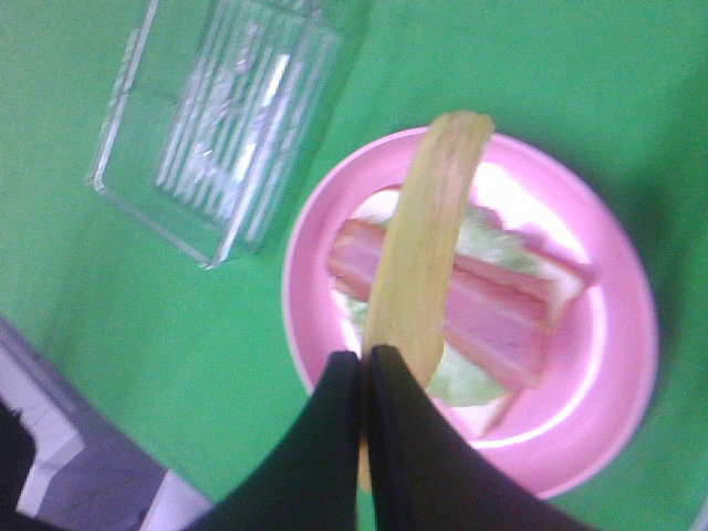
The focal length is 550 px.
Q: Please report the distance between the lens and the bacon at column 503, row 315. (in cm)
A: 29.1
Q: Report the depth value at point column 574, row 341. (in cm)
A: 30.3
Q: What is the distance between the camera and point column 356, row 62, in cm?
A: 37.1
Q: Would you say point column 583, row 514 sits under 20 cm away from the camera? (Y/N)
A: N
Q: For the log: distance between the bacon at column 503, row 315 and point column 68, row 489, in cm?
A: 99.2
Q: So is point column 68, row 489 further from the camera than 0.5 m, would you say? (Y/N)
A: Y
